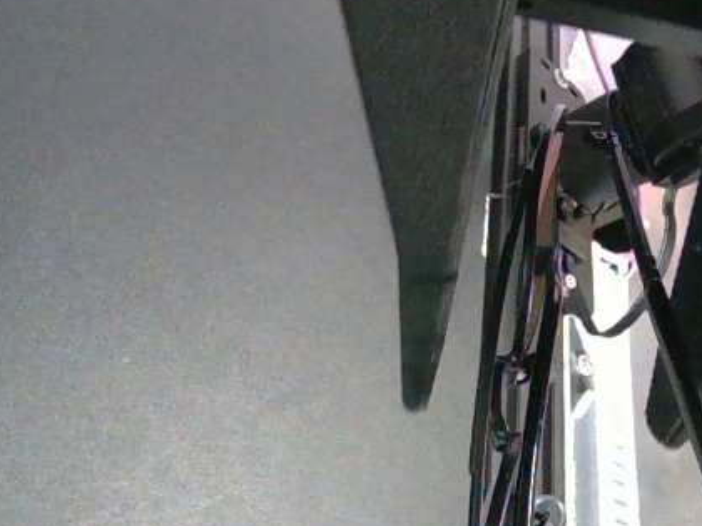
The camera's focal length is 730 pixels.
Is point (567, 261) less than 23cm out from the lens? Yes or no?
no
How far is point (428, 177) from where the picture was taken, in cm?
In camera coordinates, point (428, 177) has a depth of 8.1cm.
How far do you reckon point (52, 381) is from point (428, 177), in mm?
Point (52, 381) and point (428, 177) sit about 183mm from each other.
